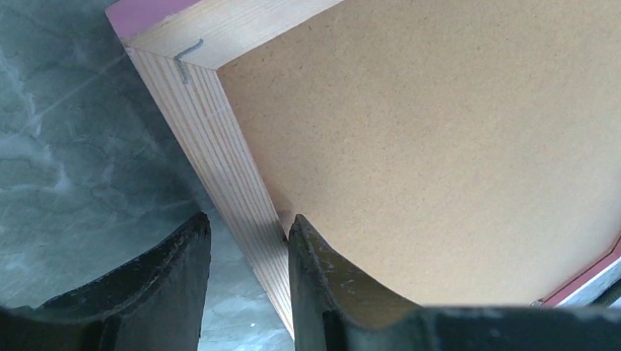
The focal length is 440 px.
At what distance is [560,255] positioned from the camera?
1.253 ft

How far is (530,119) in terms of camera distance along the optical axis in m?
0.208

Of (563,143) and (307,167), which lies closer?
(307,167)

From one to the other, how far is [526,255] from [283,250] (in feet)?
0.794

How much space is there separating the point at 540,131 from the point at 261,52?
16.6 centimetres

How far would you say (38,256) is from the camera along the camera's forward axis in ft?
0.394

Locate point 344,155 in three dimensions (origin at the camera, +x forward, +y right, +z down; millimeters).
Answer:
(152, 11, -7)

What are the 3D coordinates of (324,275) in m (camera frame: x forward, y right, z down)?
(0.091, 0.003, 0.021)

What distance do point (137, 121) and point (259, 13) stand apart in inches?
1.79

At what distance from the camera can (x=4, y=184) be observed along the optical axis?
10.2 cm

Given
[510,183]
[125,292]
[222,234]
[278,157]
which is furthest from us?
[510,183]

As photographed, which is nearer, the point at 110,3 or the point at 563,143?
the point at 110,3

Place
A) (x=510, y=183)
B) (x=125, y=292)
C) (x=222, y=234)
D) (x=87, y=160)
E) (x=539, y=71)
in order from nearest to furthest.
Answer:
(x=125, y=292), (x=87, y=160), (x=222, y=234), (x=539, y=71), (x=510, y=183)

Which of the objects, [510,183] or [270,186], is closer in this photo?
[270,186]

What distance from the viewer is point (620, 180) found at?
339 millimetres

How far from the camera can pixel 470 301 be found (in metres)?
0.331

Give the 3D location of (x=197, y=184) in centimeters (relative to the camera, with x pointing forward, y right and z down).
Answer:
(13.7, -3.6, 0.3)

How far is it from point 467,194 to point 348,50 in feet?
0.409

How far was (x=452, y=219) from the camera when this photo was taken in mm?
230

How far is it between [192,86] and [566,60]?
16.7 cm

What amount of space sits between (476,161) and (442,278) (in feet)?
0.316

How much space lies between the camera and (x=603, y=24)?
0.626ft

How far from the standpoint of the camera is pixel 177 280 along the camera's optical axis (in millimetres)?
94
